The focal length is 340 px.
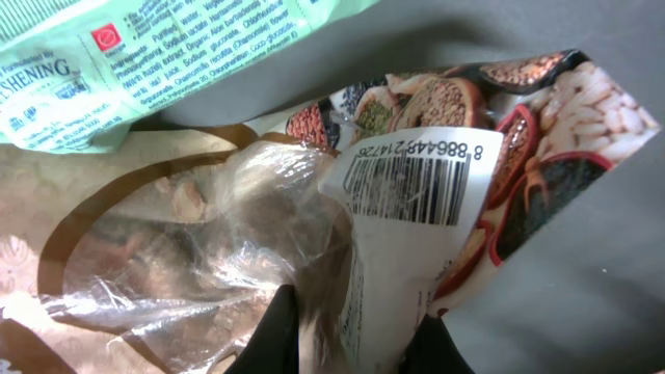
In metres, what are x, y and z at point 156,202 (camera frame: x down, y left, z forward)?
(0.005, 0.064, 0.122)

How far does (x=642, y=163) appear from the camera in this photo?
0.098m

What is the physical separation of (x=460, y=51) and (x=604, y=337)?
10.9 cm

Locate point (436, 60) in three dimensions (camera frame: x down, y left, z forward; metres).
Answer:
(-0.043, -0.035, 0.113)

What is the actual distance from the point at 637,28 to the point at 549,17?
2.2 cm

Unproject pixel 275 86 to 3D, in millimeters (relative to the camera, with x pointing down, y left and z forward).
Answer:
(-36, 20, 119)

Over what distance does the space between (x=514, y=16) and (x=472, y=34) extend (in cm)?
1.3

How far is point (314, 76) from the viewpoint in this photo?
4.61 inches

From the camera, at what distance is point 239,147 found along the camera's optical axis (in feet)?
0.386

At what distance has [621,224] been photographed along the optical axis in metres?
0.104

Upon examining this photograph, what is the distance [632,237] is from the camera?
10.5 cm

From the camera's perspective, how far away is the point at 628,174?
0.100 metres

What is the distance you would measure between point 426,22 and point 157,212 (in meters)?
0.114

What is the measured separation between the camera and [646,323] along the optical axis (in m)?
0.111

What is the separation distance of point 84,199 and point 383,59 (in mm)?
118

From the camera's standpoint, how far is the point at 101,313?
0.404 ft

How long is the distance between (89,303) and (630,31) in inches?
7.66

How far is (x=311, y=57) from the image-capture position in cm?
11.5
